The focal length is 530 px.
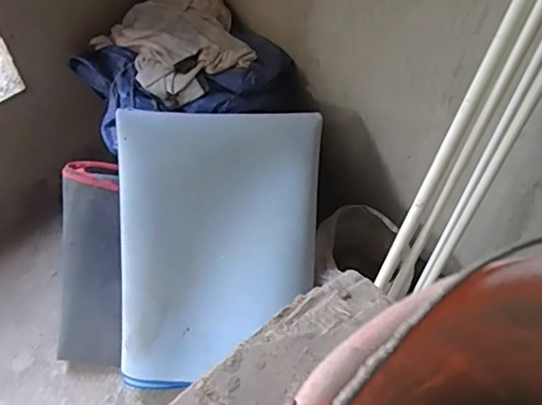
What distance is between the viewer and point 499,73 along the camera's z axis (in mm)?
657

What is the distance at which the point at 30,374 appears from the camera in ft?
4.367

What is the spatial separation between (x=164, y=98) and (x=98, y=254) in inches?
16.24

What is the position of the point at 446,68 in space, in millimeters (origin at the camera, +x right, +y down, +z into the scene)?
(313, -240, 942)

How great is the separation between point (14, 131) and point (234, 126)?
0.639m

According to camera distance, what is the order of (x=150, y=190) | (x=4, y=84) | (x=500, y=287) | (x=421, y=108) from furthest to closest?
1. (x=4, y=84)
2. (x=150, y=190)
3. (x=421, y=108)
4. (x=500, y=287)

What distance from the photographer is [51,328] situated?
140.2cm

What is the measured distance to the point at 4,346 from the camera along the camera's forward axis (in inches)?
53.83

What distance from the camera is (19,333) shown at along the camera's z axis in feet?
4.537

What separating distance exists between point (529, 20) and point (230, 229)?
76.2cm

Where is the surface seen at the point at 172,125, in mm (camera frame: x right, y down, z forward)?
(-210, -164, 1129)

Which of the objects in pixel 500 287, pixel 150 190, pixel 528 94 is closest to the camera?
pixel 500 287

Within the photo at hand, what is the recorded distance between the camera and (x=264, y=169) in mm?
1166

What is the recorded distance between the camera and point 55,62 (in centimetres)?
135.6

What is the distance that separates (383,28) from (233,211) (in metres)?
0.498

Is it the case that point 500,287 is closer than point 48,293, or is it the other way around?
point 500,287

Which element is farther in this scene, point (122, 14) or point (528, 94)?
point (122, 14)

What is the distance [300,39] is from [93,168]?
0.595 metres

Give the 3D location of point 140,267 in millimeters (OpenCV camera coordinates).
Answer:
(-305, 152, 1232)

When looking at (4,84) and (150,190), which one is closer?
(150,190)

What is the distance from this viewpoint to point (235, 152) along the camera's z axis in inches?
45.66

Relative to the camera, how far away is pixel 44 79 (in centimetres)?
136.3

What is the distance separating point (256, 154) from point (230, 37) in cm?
30.4
